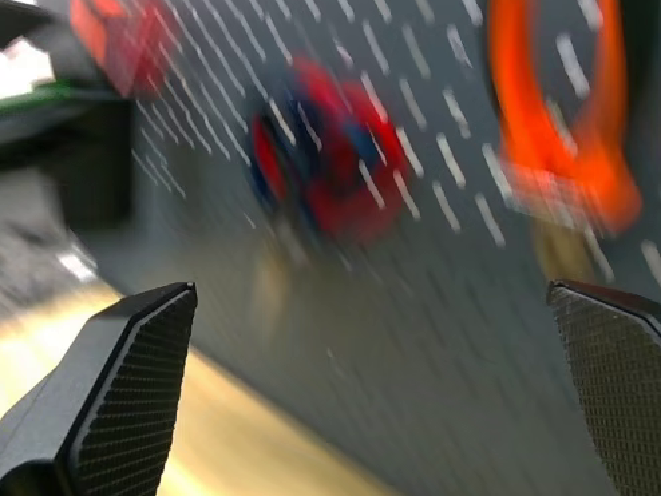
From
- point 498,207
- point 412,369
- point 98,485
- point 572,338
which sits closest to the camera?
point 98,485

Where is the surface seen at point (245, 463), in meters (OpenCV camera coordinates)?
(-0.066, 0.168, 0.407)

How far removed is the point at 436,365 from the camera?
29.5cm

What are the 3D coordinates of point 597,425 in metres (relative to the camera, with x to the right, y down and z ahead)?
(0.046, 0.031, 0.090)

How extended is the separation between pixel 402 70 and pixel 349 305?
0.479 ft

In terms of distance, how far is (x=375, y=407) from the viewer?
13.65 inches

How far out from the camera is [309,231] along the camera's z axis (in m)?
0.323

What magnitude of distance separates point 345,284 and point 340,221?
4.2 centimetres

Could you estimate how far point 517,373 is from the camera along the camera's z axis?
25.9 centimetres

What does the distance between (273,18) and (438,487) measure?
29.7 centimetres

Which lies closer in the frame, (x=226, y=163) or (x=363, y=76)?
(x=363, y=76)

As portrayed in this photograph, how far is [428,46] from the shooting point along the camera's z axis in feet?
0.740

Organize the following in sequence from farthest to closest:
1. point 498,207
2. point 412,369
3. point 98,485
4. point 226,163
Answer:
point 226,163, point 412,369, point 498,207, point 98,485

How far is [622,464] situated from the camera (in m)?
0.082

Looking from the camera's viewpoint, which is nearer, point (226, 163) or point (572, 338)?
point (572, 338)

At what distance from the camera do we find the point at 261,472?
39.9 centimetres

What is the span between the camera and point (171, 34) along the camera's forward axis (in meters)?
0.352

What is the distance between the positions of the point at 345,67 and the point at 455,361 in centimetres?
16.3

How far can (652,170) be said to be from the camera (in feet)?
0.594

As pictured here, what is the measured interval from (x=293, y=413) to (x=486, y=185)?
0.273m

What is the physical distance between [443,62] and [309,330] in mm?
208

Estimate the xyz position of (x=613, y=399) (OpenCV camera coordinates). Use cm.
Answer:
(4.6, 2.4, 8.5)

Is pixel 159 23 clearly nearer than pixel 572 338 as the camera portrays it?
No
